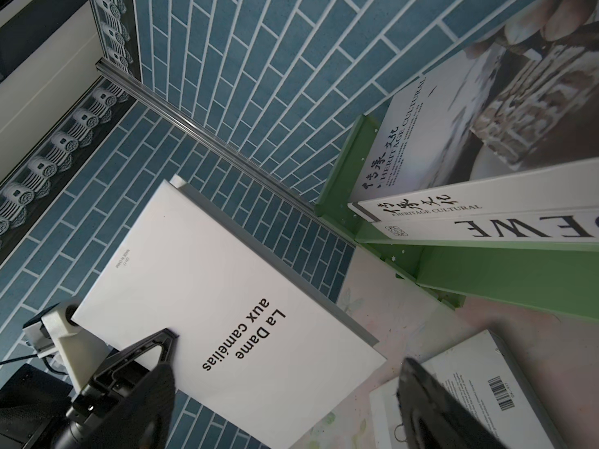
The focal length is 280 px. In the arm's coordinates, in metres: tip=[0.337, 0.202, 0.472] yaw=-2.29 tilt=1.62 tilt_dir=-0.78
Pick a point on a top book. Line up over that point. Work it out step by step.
Top book: pixel (548, 96)
Spot straight below the gripper: below the picture
Offset right in the picture ~ 0.172 m
Offset up in the picture ~ 0.128 m
Picture right, in the arm's axes = (cos(yaw), sin(yaw)) = (cos(-2.29), sin(-2.29)) = (-0.659, -0.752)
Picture up, in the arm's axes = (-sin(yaw), cos(yaw)) = (0.752, -0.659)
Move = offset right * picture right + offset up * picture up = 0.172 * (-0.659, -0.752) + 0.128 * (0.752, -0.659) = (-0.017, -0.214) m
Target = tip + move = (0.337, 0.202) + (-0.017, -0.214) = (0.320, -0.012) m
Length of the move = sqrt((-0.017)**2 + (-0.214)**2) = 0.215 m
Lined up before the move (within 0.02 m)? 0.215 >= 0.02, so no
